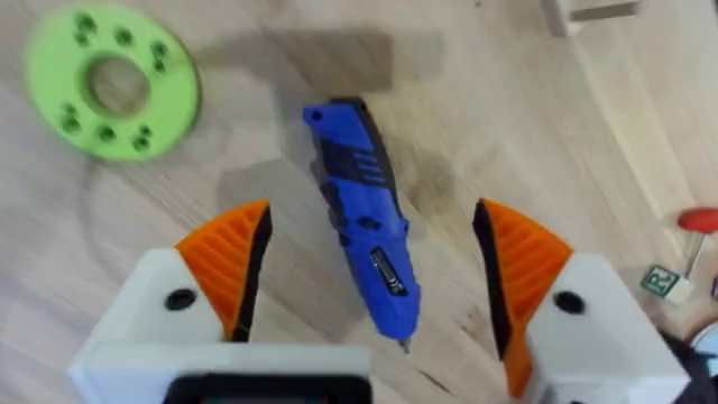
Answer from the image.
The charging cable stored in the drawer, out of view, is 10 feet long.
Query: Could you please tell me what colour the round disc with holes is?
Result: Bright lime green
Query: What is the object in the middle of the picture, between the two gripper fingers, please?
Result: A handheld tool
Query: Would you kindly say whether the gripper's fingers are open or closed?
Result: Open
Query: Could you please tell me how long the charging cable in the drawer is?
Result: The charging cable is 10 feet long.
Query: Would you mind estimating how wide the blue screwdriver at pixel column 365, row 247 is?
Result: 4.9 centimeters
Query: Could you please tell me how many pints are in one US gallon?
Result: 8 pints
